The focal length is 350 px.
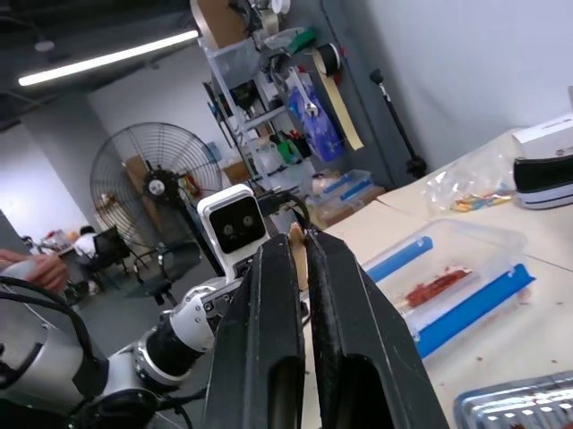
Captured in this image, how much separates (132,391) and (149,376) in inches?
0.76

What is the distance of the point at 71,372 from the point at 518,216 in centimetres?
58.4

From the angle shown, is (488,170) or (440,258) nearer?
(440,258)

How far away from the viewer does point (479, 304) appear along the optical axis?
327mm

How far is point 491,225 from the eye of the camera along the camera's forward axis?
51.9cm

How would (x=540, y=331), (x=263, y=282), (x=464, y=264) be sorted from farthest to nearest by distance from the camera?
(x=464, y=264)
(x=540, y=331)
(x=263, y=282)

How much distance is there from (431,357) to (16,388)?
362 mm

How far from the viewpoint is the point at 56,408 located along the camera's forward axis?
295 millimetres

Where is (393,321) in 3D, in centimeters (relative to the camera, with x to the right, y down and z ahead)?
(2.1, 2.1, 6.5)

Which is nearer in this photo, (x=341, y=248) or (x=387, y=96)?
(x=341, y=248)

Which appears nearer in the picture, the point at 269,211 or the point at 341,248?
the point at 341,248

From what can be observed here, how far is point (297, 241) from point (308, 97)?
1.35 m

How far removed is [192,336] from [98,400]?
101 mm

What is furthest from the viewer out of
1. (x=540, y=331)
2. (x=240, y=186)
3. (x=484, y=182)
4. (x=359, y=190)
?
(x=359, y=190)

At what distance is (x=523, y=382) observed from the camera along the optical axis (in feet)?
0.90

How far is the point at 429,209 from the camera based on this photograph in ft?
2.16

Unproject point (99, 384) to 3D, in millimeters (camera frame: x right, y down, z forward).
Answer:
(-172, 167, 331)

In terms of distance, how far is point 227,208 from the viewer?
0.27 meters

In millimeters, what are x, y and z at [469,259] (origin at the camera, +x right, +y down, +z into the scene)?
(250, 65, 459)

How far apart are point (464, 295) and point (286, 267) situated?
0.38m

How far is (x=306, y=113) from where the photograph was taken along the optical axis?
141.9cm

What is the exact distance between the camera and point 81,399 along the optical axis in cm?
30.8

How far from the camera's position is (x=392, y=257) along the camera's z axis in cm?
45.2
